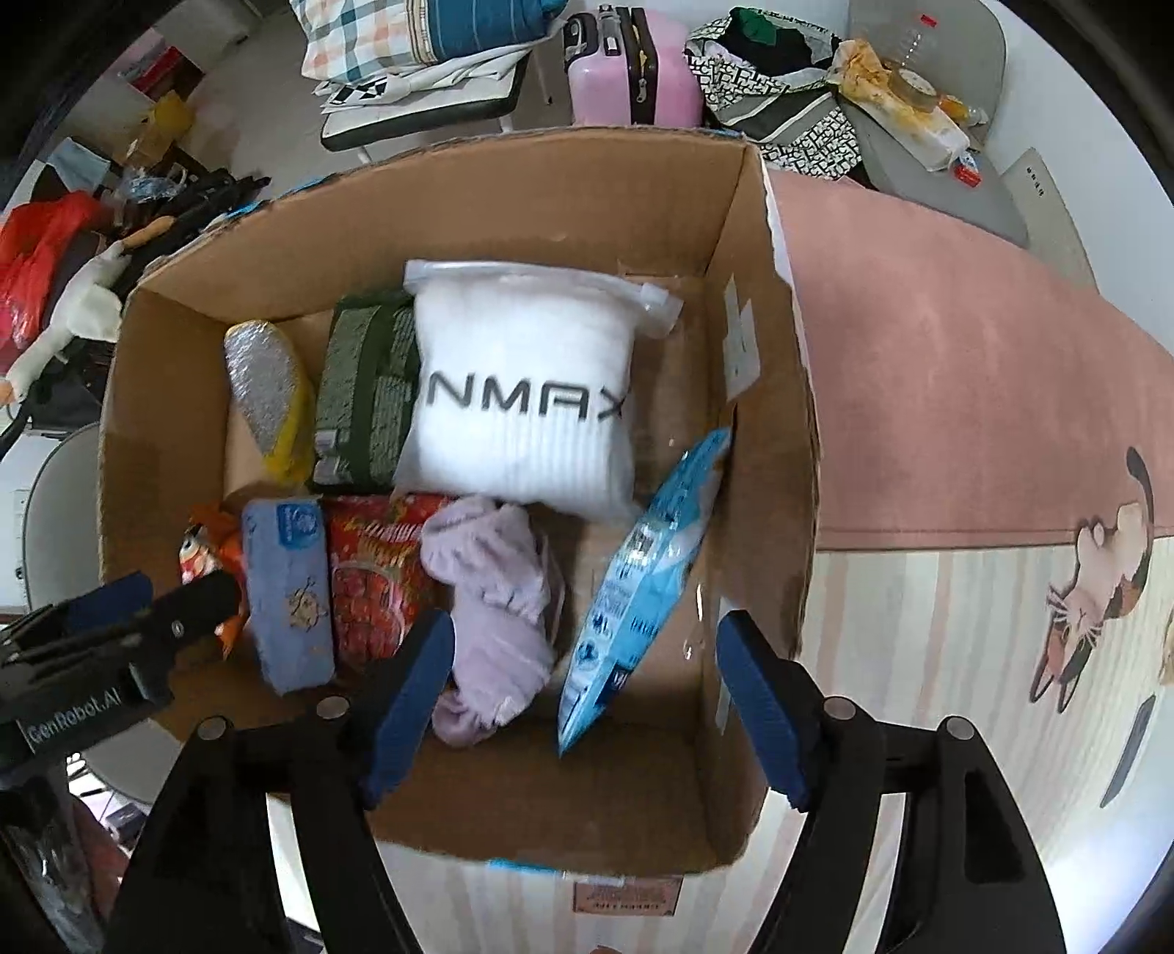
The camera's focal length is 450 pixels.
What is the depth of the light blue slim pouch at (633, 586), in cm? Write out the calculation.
Actual size ≈ 3.4 cm
Edges: (605, 574), (676, 606)
Apparent size = √((676 − 605)² + (606 − 574)²) = 78 px
Distance = focal length × actual size / apparent size = 450 × 3.4 / 78 = 19.6 cm
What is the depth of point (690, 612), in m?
0.21
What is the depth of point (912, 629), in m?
0.21
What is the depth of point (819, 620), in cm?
21.3
